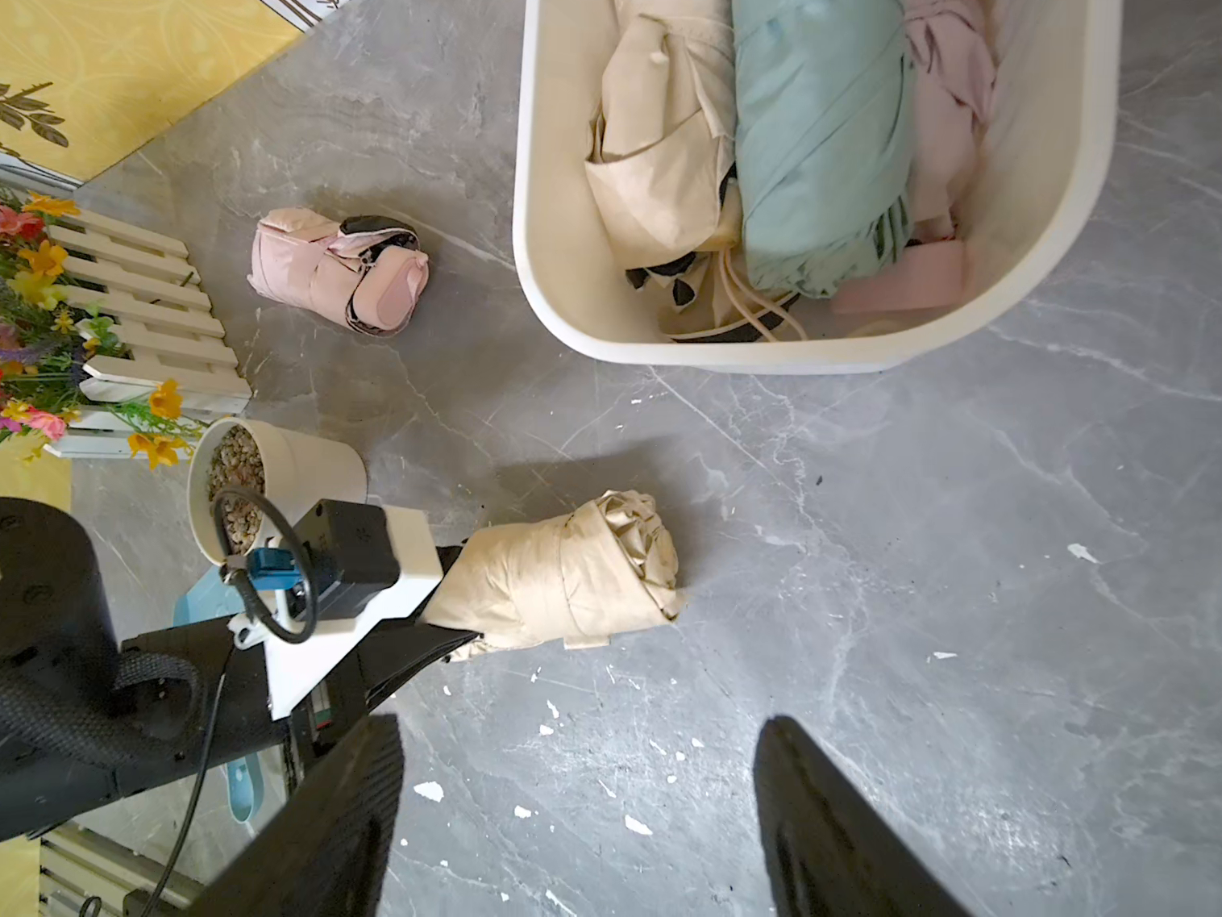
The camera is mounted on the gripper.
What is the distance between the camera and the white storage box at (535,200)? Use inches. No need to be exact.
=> About 8 inches.
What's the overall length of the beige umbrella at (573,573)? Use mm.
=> About 136 millimeters.
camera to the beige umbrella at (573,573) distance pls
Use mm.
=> About 272 millimeters.
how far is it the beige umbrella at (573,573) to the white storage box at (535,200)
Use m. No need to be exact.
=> About 0.16 meters.
